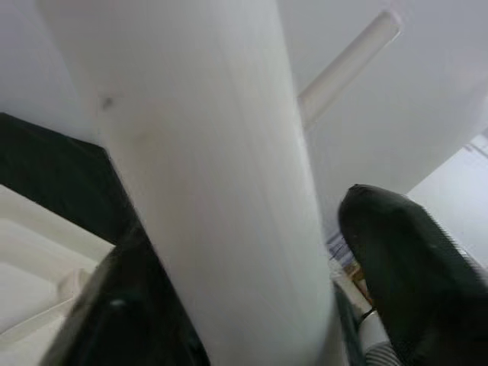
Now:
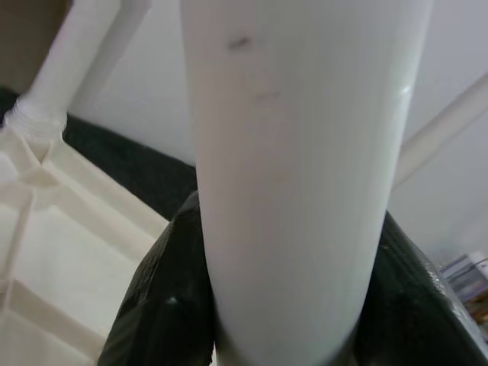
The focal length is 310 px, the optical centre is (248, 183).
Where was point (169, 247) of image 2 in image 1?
on the gripper
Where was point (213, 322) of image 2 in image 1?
on the gripper
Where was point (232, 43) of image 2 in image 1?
moved
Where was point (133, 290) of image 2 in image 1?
on the gripper
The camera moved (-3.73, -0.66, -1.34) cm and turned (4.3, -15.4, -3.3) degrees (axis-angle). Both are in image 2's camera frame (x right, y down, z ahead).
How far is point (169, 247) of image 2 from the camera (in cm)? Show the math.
Same point in image 1: it moves with the camera, so can't triangulate
Depth ≈ 6.1 cm
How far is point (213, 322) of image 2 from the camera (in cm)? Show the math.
Same point in image 1: it moves with the camera, so can't triangulate
Depth ≈ 6.2 cm
